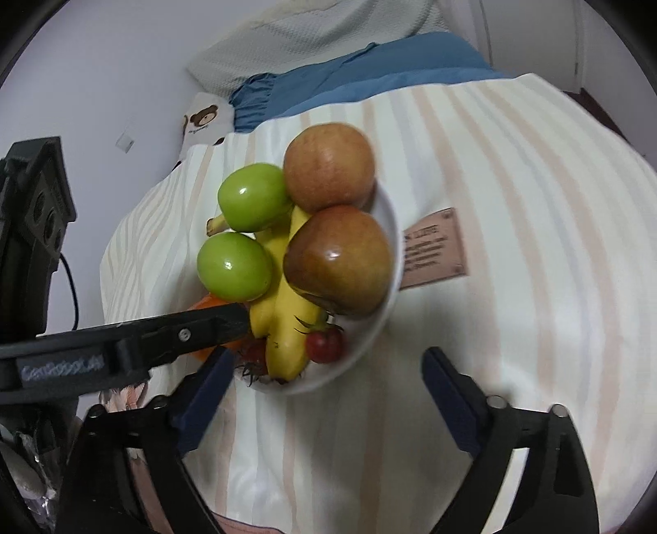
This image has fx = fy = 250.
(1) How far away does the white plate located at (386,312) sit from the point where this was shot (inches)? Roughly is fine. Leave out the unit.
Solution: 5
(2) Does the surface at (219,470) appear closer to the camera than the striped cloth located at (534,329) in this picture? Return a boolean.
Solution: false
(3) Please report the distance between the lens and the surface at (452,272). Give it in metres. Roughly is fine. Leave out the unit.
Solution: 0.13
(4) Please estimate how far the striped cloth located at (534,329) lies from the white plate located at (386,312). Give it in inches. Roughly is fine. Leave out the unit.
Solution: 3
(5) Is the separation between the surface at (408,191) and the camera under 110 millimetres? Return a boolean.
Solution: false
